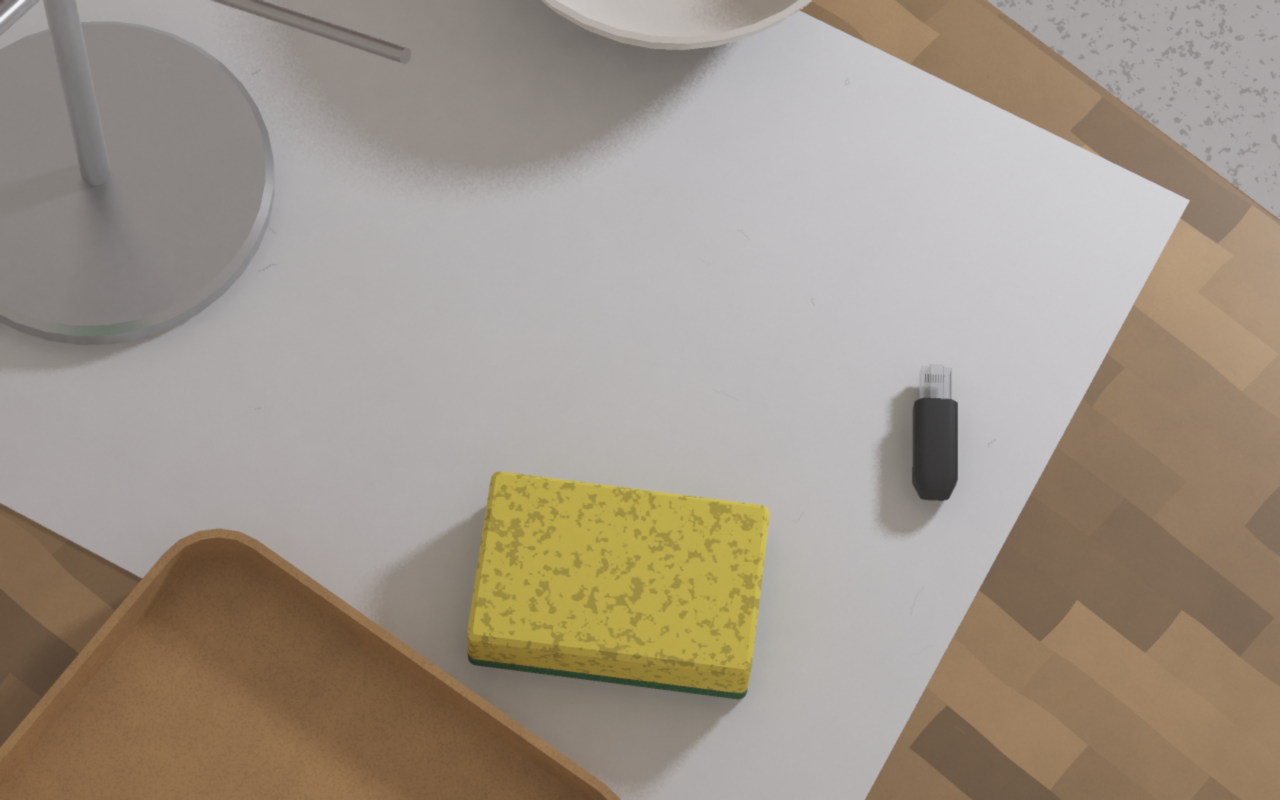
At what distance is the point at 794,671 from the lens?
54.86 inches

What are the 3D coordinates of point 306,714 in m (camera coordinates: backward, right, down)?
(-1.377, -0.123, 0.116)

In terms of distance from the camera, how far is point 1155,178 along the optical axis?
4.869 feet

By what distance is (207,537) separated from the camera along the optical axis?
1382 mm

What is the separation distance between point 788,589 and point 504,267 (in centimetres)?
17.2

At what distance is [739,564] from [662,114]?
0.678 feet

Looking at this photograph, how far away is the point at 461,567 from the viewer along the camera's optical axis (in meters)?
1.405

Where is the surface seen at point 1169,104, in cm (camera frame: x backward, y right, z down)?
(-233.2, 33.0, -18.4)

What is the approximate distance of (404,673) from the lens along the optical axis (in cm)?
138.4

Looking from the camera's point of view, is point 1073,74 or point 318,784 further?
point 1073,74

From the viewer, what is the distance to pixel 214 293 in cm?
143.7

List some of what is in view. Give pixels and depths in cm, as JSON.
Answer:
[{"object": "sponge", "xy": [618, 585], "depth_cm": 137.4}]

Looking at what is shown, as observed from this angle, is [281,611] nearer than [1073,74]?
Yes

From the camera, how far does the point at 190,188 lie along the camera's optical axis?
4.758ft

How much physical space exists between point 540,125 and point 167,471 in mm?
206

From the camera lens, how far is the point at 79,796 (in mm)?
1361

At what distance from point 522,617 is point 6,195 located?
10.57 inches
